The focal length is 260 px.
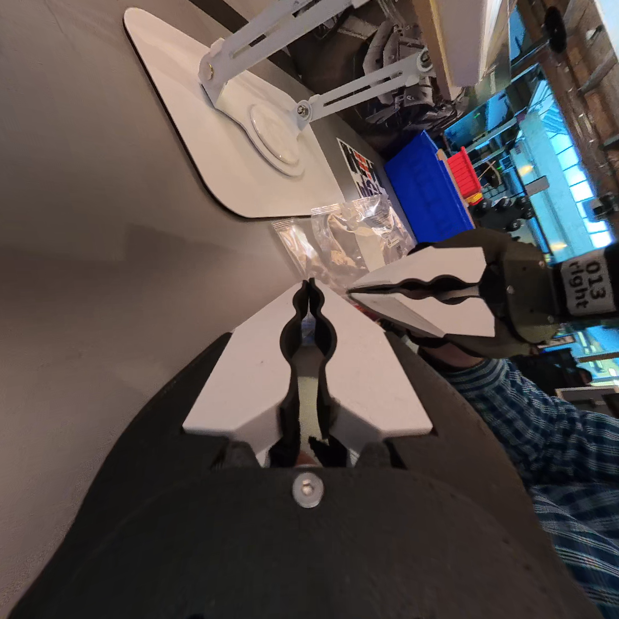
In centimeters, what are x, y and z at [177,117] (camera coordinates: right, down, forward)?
(-9.3, -13.5, 18.3)

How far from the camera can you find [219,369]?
3.14 inches

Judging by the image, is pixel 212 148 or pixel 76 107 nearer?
pixel 76 107

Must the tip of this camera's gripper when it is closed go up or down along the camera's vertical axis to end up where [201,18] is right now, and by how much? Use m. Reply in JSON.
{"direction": "up", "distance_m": 0.268}

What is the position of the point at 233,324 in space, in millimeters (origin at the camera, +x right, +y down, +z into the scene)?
(-48, 10, 165)

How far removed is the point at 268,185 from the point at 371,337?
7.83 inches

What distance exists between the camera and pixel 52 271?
0.108 meters

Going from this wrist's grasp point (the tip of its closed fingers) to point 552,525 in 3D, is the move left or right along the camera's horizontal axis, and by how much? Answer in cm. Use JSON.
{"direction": "right", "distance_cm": 20.4}

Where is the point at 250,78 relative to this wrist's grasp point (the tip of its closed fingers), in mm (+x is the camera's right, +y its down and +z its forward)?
(-63, -231, 125)

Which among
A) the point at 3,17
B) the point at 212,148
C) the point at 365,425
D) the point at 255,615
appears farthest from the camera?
the point at 212,148

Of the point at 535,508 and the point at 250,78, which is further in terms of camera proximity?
the point at 250,78

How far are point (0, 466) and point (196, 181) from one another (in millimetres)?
172

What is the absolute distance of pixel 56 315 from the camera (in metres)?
0.105

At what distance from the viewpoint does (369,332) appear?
0.094 meters

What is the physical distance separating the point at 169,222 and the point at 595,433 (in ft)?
1.481

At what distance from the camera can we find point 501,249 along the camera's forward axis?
185mm

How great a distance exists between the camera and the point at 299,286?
12.6 centimetres

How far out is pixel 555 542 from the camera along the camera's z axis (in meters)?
0.208

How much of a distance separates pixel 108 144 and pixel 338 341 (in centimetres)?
16.7

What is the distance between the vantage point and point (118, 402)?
0.110 meters

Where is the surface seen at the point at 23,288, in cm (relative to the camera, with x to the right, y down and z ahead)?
(-11.1, -0.8, 10.0)

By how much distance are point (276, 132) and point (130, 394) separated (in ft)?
0.880

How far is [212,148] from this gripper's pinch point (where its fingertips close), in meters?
0.139

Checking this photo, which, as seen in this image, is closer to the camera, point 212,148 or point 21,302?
point 21,302

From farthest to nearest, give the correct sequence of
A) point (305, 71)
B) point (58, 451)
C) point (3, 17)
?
point (305, 71)
point (3, 17)
point (58, 451)

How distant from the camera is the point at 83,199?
4.94 inches
